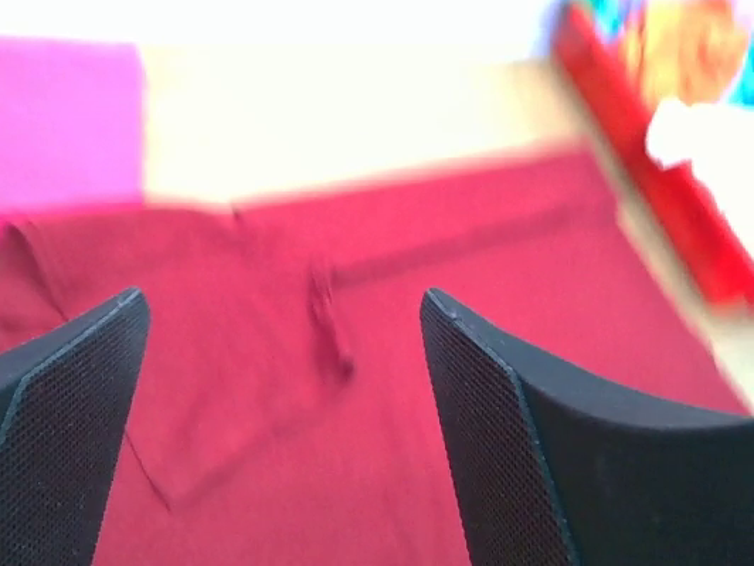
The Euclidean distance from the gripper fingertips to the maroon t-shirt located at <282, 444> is 288 millimeters.
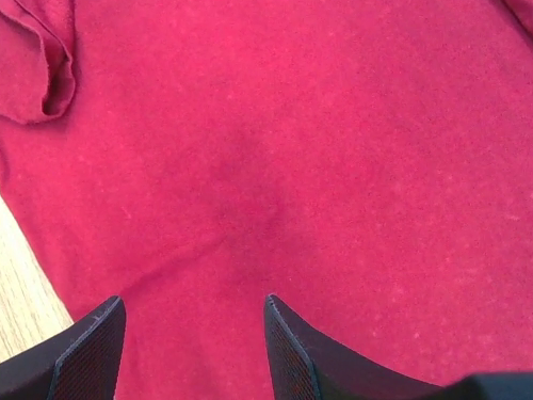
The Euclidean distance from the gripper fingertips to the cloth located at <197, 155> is 128 millimeters.
